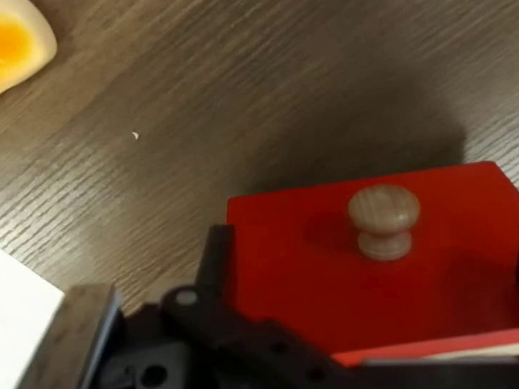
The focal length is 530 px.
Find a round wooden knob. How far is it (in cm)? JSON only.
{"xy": [385, 203], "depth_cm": 17.4}
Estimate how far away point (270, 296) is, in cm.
16.8
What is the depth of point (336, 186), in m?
0.220
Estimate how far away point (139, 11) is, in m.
0.207
